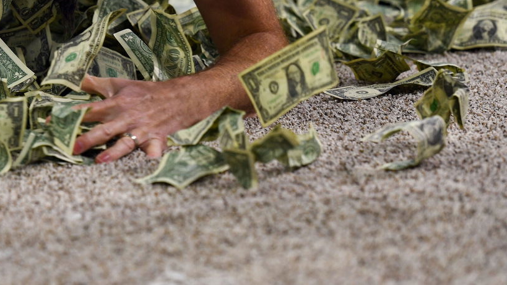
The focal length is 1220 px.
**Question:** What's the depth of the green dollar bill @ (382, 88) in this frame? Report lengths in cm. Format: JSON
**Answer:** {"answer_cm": 161.5}

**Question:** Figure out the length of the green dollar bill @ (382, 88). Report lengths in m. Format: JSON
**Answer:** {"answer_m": 0.148}

